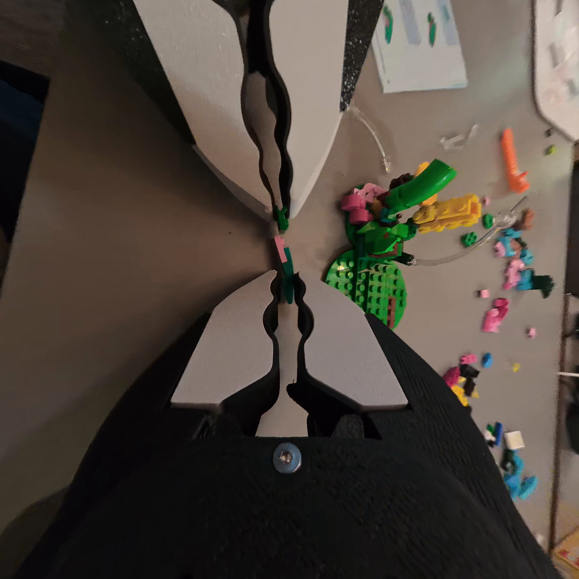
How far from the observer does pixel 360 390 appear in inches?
2.65

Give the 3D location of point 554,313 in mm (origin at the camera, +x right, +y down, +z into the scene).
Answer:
(377, 35, 346)

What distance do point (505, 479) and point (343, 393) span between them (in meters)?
0.36

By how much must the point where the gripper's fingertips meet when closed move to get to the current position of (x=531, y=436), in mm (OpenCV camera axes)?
(311, 197, 167)

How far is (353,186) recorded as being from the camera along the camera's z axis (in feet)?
0.58

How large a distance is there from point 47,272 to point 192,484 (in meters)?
0.11

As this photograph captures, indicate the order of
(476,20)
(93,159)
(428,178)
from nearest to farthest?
1. (93,159)
2. (428,178)
3. (476,20)

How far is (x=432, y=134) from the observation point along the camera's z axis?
0.717ft

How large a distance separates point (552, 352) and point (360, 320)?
1.406ft

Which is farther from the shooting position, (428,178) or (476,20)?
(476,20)

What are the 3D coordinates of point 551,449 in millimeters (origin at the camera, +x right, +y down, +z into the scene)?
(367, 224, 340)

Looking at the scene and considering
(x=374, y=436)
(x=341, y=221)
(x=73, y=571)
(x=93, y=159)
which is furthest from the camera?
(x=341, y=221)

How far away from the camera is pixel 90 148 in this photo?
0.11m

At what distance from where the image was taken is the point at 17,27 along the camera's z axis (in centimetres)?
60.2

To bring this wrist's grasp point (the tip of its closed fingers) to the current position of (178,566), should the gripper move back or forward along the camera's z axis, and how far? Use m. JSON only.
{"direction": "back", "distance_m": 0.107}

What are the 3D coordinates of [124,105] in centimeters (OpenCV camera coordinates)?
(-7.7, -8.5, 11.3)

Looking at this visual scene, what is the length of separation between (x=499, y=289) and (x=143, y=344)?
345 millimetres

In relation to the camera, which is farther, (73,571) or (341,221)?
(341,221)

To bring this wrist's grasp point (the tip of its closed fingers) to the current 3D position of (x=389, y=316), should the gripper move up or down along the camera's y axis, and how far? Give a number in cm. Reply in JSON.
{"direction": "down", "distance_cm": 2.9}

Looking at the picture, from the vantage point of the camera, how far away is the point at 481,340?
0.26 m

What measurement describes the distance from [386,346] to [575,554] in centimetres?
55.8

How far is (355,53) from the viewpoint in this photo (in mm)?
86

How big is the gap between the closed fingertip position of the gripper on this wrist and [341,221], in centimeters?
6.1

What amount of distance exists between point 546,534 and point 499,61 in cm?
60.5

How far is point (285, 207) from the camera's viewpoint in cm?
13.0

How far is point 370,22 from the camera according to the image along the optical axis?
8.1 centimetres

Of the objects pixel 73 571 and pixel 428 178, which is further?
pixel 428 178
